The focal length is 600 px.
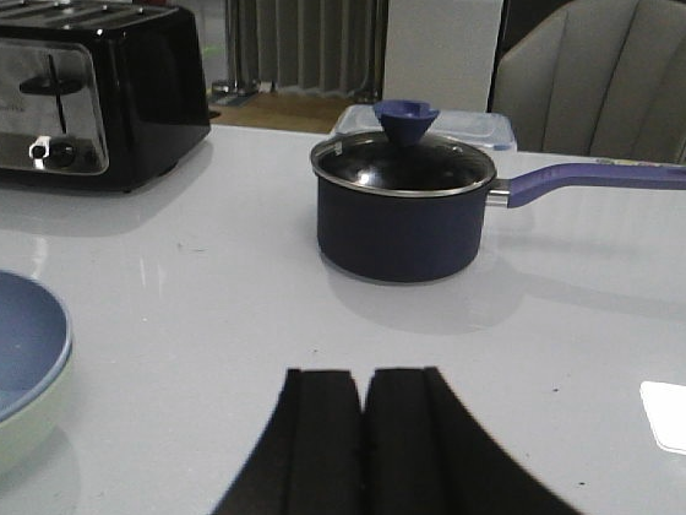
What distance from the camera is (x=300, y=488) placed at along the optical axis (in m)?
0.08

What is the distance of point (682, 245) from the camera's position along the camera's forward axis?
63.5 centimetres

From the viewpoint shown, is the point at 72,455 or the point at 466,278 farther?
the point at 466,278

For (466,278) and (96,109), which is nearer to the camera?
(466,278)

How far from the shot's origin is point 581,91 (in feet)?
4.92

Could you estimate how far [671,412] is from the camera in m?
0.41

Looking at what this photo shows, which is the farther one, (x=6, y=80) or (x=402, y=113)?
(x=6, y=80)

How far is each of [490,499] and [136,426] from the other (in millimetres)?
345

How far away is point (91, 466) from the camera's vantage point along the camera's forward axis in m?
0.35

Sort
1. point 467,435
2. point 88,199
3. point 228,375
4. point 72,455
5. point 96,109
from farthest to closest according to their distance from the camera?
point 88,199, point 96,109, point 228,375, point 72,455, point 467,435

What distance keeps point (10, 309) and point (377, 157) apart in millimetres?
319

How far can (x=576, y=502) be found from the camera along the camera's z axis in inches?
13.49

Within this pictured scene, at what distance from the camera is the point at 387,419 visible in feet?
0.33

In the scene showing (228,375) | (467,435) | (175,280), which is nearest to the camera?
(467,435)

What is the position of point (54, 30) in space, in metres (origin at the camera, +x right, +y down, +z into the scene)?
(-0.290, -0.228, 0.613)

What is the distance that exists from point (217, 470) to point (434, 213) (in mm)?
269

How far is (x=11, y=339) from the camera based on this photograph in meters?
0.39

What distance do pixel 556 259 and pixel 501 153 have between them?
0.14 meters

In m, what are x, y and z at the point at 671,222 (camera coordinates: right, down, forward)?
(0.373, -0.040, 0.684)

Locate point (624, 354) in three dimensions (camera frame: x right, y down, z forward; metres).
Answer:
(0.216, 0.075, 0.466)

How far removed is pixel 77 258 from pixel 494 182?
395 mm

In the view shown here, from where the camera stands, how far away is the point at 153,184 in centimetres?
72.6

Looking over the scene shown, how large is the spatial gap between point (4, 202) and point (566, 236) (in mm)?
606
